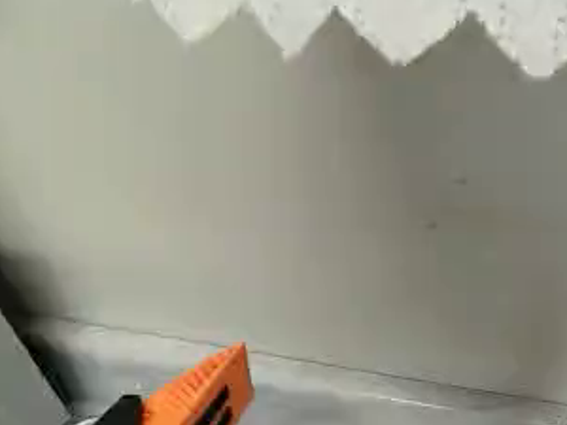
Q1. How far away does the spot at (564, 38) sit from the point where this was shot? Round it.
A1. 7 centimetres or so.

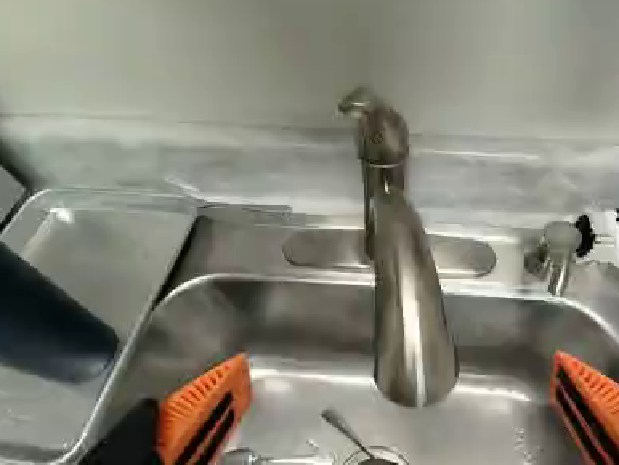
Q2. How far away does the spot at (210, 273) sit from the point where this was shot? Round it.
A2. 51 centimetres or so.

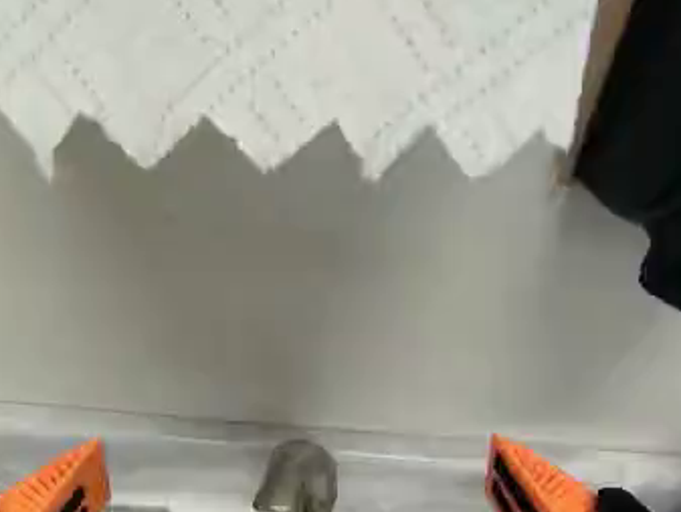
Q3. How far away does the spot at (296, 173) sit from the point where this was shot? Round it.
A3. 31 centimetres or so.

